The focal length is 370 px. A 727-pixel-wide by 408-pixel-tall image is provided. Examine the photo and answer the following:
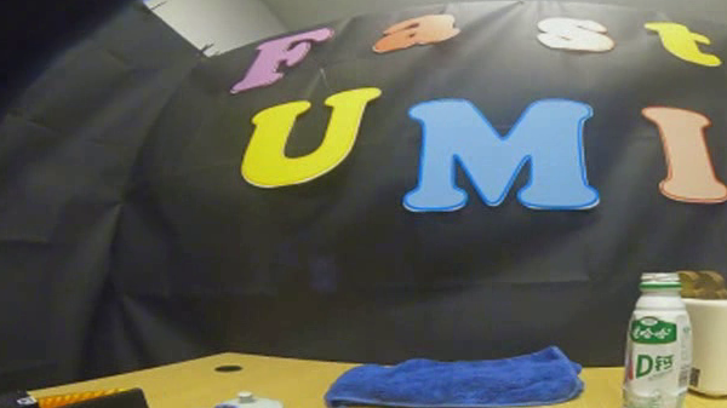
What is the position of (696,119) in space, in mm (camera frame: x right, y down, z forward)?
(644, -297, 525)

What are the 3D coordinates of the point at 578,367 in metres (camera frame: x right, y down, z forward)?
(0.326, 0.277, 0.437)

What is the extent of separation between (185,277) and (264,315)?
0.24 meters

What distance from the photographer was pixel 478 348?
22.06 inches

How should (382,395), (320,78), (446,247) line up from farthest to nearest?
(320,78)
(446,247)
(382,395)

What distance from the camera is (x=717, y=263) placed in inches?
17.07

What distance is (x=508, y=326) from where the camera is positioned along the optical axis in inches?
21.69

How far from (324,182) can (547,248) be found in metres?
0.46

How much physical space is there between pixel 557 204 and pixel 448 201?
193 millimetres

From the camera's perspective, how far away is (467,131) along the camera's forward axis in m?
0.68

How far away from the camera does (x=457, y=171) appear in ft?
2.16

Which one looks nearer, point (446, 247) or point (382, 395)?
point (382, 395)

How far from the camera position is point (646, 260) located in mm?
492

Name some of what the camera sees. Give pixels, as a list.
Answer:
- white water bottle [656, 355]

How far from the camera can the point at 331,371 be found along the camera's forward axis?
58.9cm

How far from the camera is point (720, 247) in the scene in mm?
440

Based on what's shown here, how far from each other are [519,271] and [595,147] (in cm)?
31.5

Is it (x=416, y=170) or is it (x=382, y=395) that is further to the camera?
(x=416, y=170)
